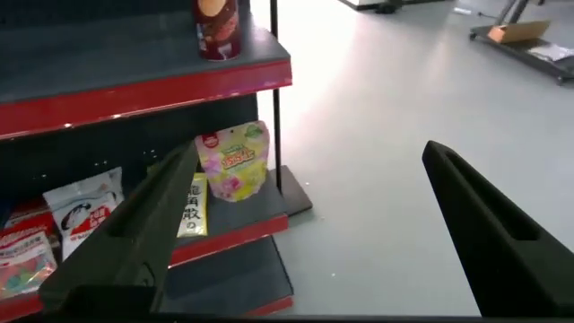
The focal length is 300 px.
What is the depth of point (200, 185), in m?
0.79
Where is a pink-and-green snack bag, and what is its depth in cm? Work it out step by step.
Location: (235, 161)
Edges: (206, 172), (267, 155)
Span in the image = √((267 − 206)² + (172 − 155)²) = 63 px
True span ≈ 15.6 cm
Distance from the camera = focal length × true span ÷ span in the image = 300 × 15.6 ÷ 63 = 74.3 cm
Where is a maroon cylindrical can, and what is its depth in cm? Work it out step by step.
Location: (218, 21)
Edges: (196, 30), (239, 30)
Span in the image = 239 − 196 = 43 px
True span ≈ 5.9 cm
Distance from the camera = focal length × true span ÷ span in the image = 300 × 5.9 ÷ 43 = 41.2 cm
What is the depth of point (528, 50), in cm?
275.0
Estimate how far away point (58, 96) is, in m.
0.37
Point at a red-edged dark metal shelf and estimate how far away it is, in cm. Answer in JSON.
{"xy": [134, 94], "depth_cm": 39.6}
